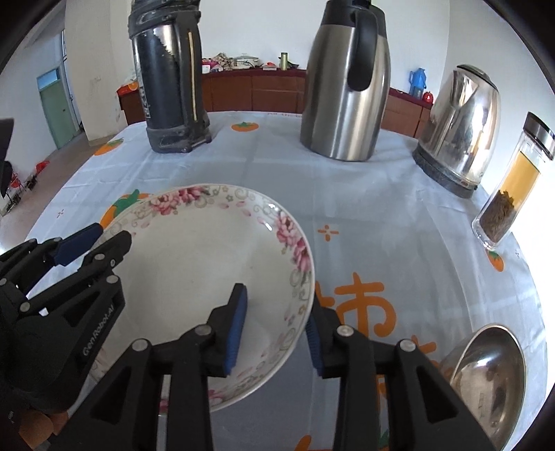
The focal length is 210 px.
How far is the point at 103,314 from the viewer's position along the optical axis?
7.1 centimetres

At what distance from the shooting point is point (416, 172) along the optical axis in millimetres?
296

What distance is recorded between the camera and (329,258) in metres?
0.182

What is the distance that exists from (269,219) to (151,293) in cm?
10.7

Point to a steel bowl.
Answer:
[489, 378]

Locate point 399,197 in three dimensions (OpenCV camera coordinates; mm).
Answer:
(173, -54, 245)

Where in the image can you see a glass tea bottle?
(513,184)

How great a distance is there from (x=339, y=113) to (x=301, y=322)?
0.276 metres

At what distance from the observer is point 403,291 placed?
0.523 ft

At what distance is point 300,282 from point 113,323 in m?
0.102

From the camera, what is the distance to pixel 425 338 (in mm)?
130

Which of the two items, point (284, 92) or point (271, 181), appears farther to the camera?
point (284, 92)

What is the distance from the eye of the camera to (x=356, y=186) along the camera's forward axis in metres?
0.253

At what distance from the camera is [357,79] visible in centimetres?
17.4

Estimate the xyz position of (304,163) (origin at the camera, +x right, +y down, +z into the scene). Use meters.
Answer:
(0.047, -0.103, 0.283)

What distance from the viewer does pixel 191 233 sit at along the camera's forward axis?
170mm

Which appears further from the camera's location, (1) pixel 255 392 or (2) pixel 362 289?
(2) pixel 362 289

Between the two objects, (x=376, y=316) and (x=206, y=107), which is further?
(x=206, y=107)

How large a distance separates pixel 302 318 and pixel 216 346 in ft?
0.137
